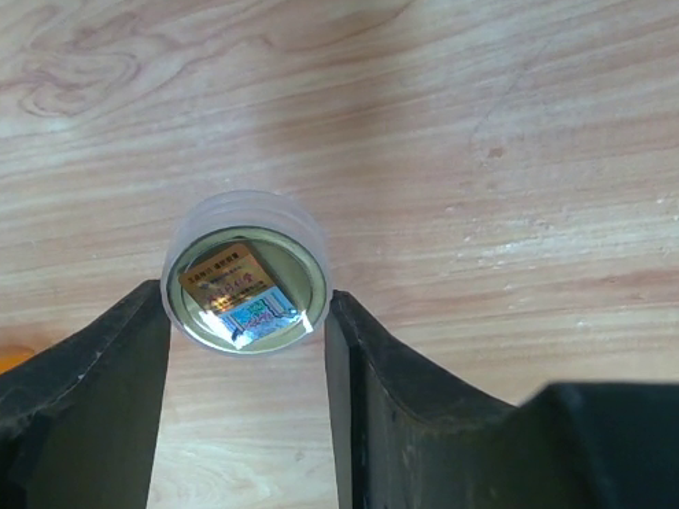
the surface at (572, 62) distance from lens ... 168 mm
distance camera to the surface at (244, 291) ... 131 mm
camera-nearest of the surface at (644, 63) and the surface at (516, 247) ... the surface at (644, 63)
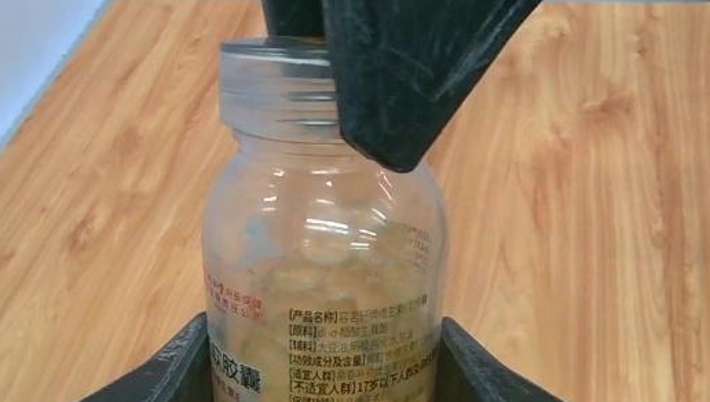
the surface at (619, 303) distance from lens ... 421 mm
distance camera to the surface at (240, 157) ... 109 mm
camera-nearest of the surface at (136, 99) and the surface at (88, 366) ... the surface at (88, 366)
